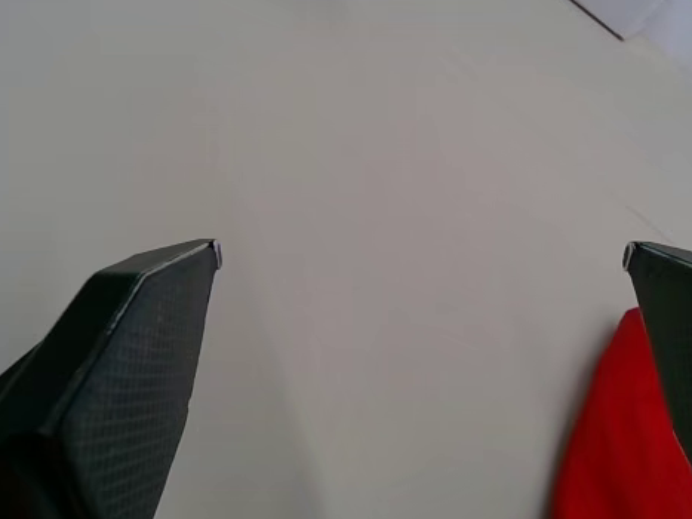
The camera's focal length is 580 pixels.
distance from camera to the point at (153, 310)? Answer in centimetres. It's about 7.6 cm away.
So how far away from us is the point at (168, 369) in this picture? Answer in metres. Around 0.081 m.
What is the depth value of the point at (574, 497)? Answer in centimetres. 16.3 cm or so.
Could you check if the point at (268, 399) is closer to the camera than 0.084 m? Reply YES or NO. NO
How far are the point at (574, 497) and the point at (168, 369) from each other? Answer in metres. The distance is about 0.133 m.
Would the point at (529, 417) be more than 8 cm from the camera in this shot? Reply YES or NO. YES
